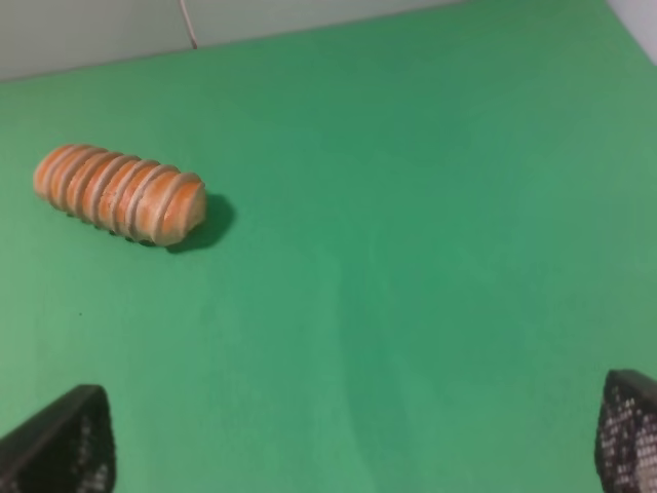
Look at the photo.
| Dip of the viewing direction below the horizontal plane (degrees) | 50 |
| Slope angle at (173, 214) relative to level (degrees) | 44 |
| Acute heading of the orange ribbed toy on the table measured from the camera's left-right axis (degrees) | 23 |
